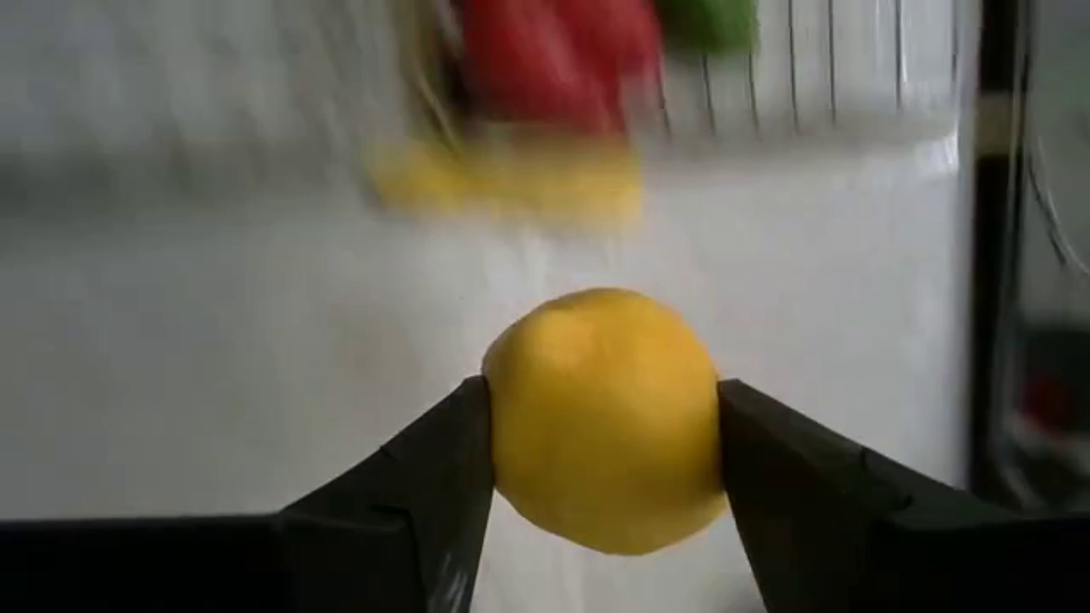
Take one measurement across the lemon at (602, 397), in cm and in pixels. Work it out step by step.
Real size ≈ 5.0 cm
Opposite edges: (595, 290), (613, 552)
Size in the image = √((613 − 595)² + (552 − 290)²) = 263 px
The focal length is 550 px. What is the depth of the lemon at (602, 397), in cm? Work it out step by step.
Depth = focal length × real size / size in the image = 550 × 5.0 / 263 = 10.5 cm
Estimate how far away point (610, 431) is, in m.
0.095
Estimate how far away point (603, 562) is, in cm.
29.4
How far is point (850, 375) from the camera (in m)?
0.342
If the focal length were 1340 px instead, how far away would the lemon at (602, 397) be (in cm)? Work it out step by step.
Depth = focal length × real size / size in the image = 1340 × 5.0 / 263 = 25.5 cm
